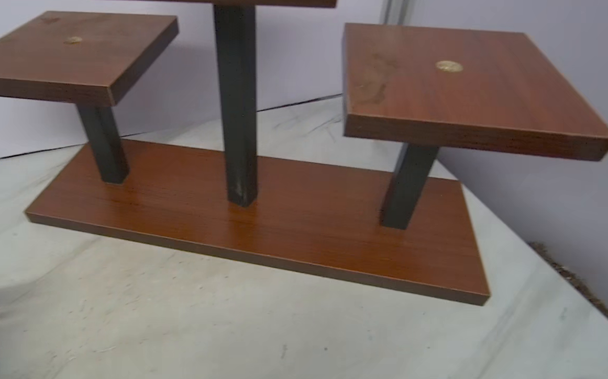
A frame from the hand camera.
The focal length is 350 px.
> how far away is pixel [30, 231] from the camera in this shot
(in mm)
Roughly 347mm from the viewpoint.
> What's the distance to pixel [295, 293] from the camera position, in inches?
Depth: 12.9in.
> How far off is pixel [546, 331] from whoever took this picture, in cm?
About 33.0cm.
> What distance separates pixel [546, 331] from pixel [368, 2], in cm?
~44.2cm
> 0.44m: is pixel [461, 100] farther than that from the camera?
No.
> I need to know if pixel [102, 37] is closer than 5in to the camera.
No.
